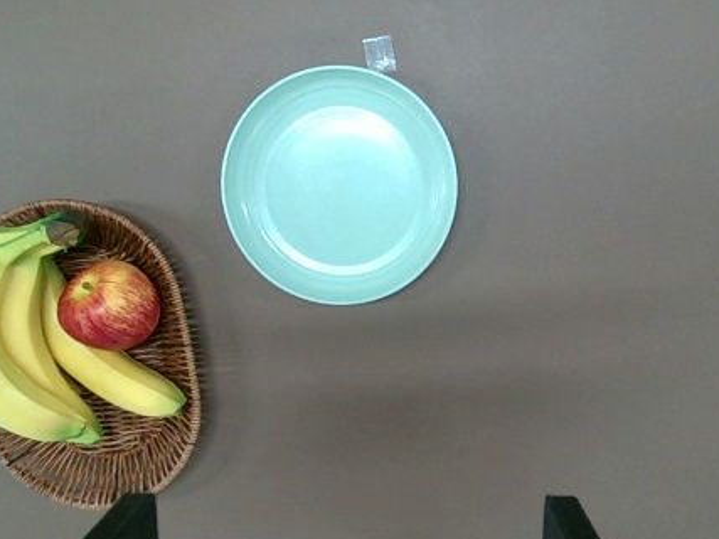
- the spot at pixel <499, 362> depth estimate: 57.4 cm
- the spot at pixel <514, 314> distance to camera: 56.5 cm
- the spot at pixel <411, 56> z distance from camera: 53.8 cm
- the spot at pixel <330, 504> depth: 61.4 cm
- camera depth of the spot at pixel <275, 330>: 59.1 cm
